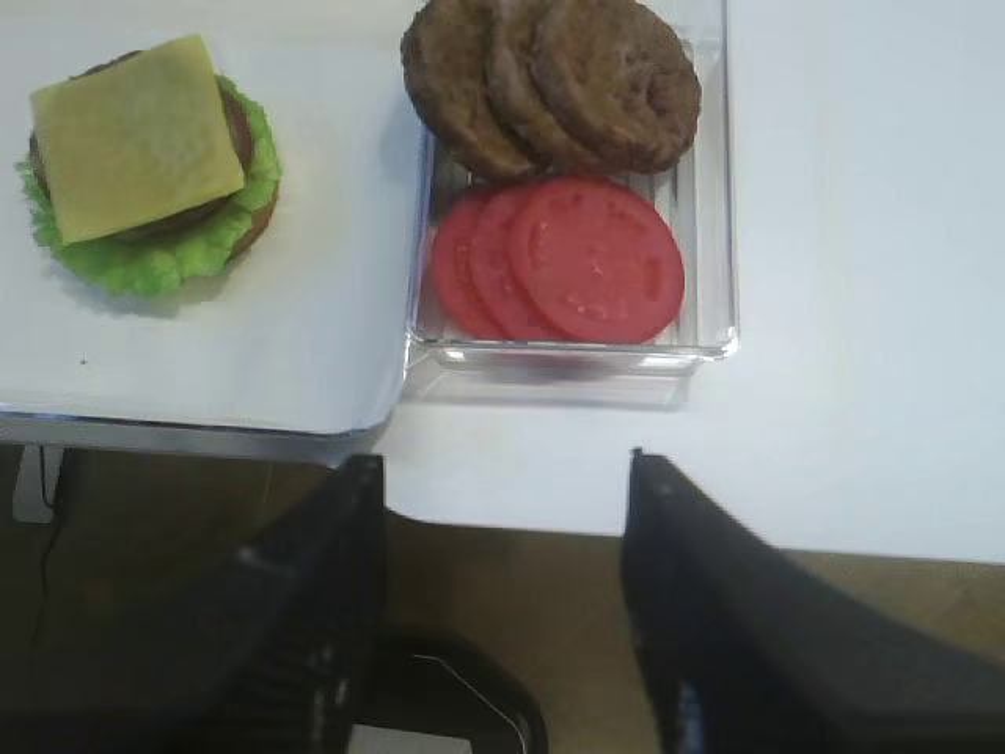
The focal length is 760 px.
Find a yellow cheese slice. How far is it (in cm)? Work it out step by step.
Location: (134, 134)
Opposite edges: (46, 170), (221, 111)
Size in pixels = √((221 − 46)² + (170 − 111)²) = 185 px
Physical size ≈ 7.9 cm
Distance from the camera = focal length × physical size ÷ size in pixels = 760 × 7.9 ÷ 185 = 32.5 cm
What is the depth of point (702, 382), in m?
0.349
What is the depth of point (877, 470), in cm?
33.6
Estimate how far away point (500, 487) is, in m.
0.340
